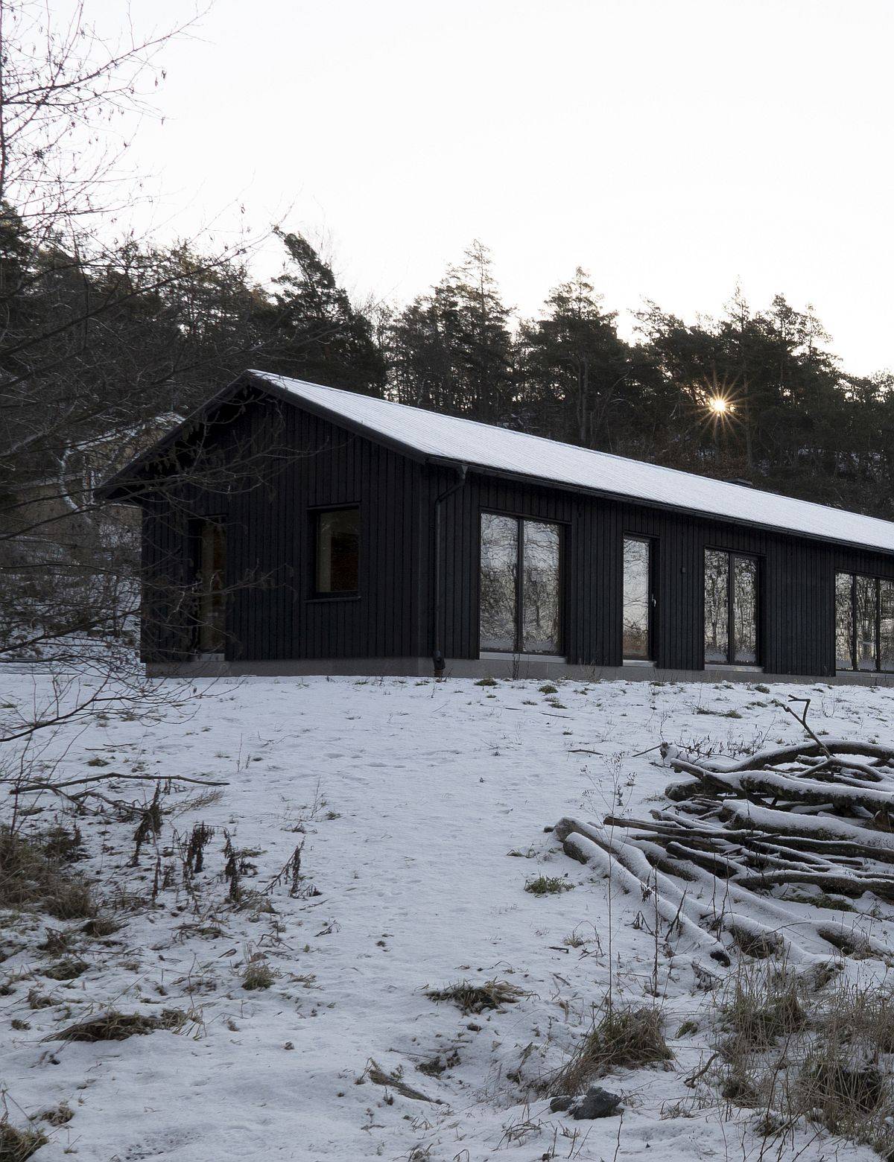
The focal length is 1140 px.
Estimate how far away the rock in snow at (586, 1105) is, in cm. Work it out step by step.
Endpoints: (549, 1109), (621, 1098)
Real span ≈ 23.5 cm
Span in pixels = √((621 - 549)² + (1109 - 1098)²) = 73 px
Depth = focal length × real span / span in pixels = 1140 × 23.5 / 73 = 367.0 cm
